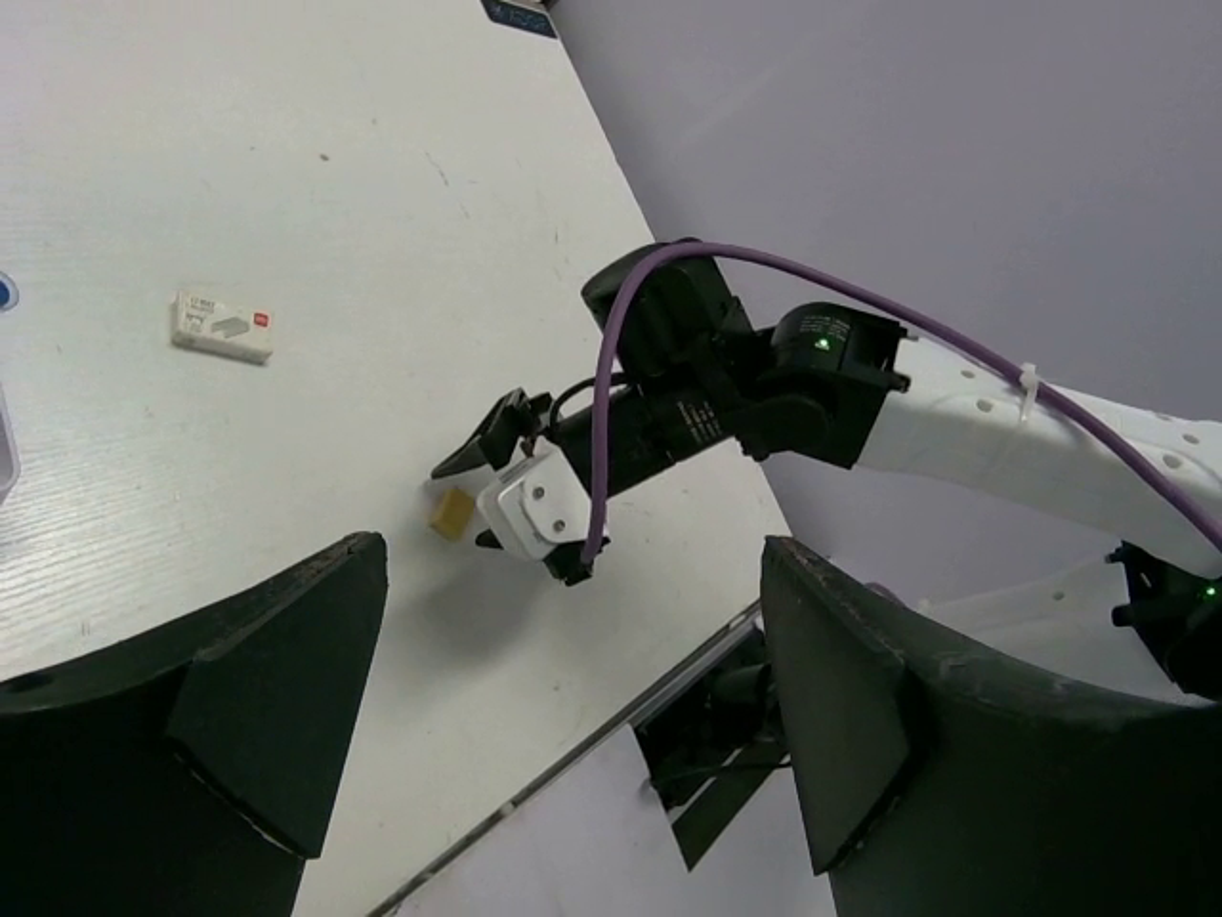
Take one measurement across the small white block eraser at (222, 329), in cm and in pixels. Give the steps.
Real size ≈ 3.0 cm
Edges: (217, 351), (228, 305)
Apparent size = √((228 − 217)² + (351 − 305)²) = 47 px
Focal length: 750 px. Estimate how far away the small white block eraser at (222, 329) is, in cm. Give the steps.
Distance from the camera = focal length × real size ÷ apparent size = 750 × 3.0 ÷ 47 = 47.9 cm
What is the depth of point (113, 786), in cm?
6.8
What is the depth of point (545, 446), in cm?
40.7
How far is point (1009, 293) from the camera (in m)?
0.689
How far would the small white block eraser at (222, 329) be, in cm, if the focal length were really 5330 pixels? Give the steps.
Distance from the camera = focal length × real size ÷ apparent size = 5330 × 3.0 ÷ 47 = 340.2 cm
